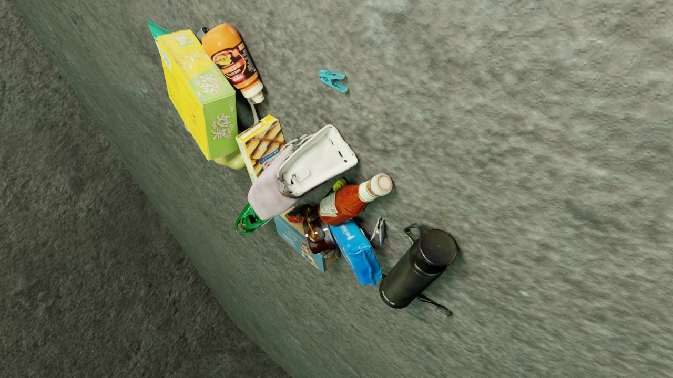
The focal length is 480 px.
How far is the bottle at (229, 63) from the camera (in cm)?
86.1
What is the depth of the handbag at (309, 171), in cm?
85.1
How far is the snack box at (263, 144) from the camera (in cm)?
97.1
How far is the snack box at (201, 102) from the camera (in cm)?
94.0
